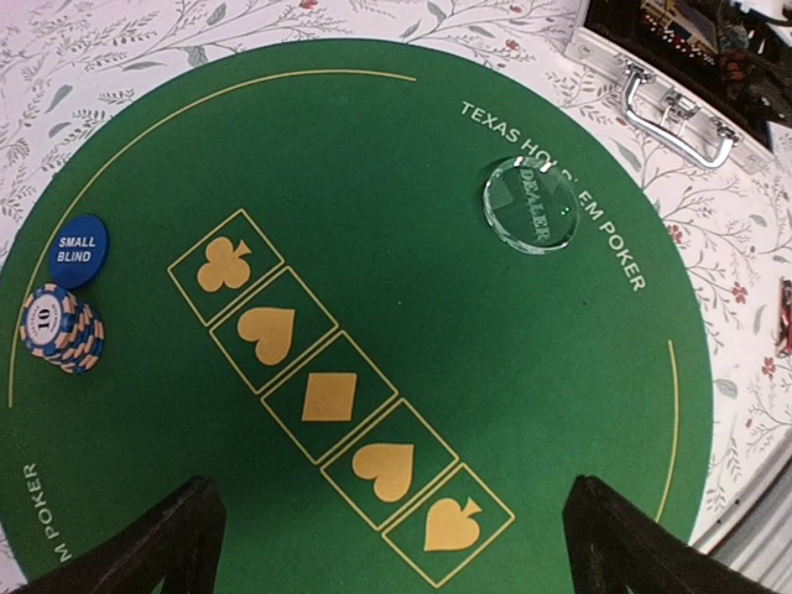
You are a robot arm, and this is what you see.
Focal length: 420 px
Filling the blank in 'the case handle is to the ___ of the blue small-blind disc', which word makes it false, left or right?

Left

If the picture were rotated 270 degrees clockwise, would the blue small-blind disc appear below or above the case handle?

Below

